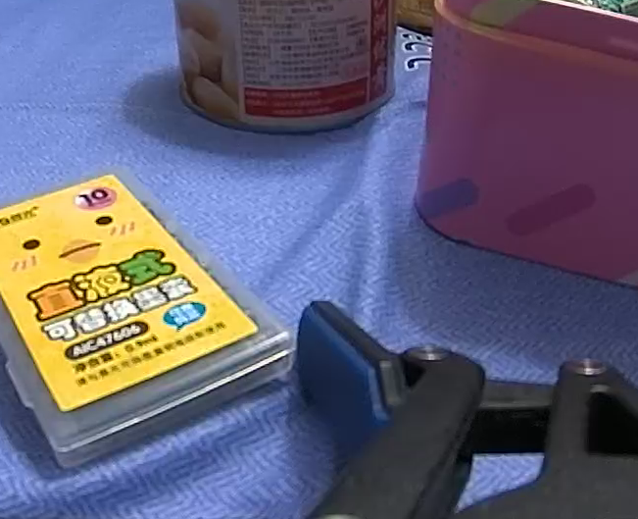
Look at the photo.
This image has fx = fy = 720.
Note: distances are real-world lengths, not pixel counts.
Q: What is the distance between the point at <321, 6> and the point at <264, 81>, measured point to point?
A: 3.1 centimeters
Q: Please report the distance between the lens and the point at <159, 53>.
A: 28.5 centimeters
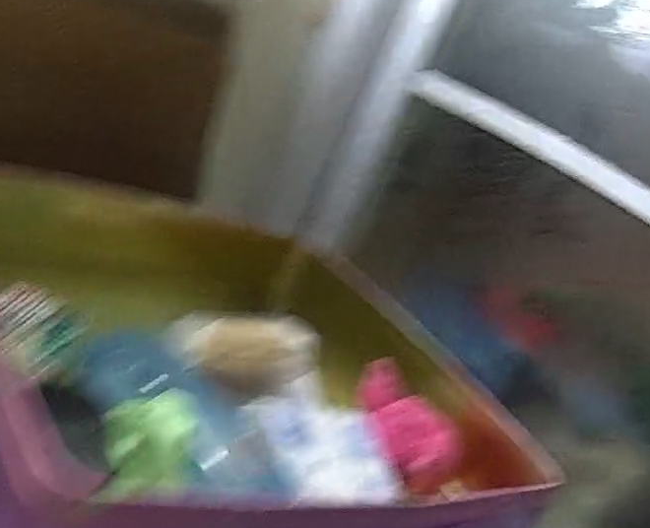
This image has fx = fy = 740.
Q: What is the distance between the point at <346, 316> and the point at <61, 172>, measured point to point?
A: 23.0 centimeters
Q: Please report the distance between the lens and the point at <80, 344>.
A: 35.2 centimeters
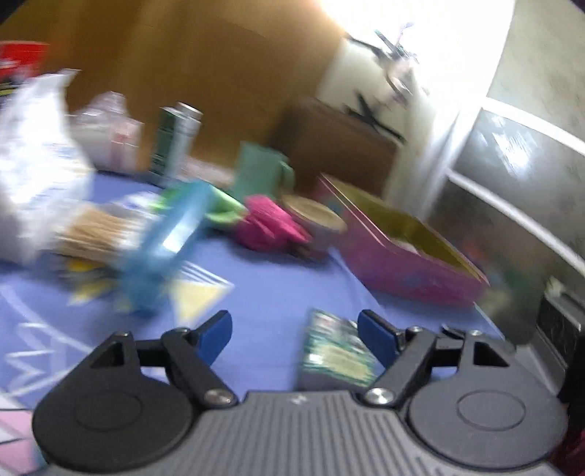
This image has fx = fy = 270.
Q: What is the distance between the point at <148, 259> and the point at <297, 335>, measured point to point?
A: 13.0 centimeters
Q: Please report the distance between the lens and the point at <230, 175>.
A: 50.3 centimeters
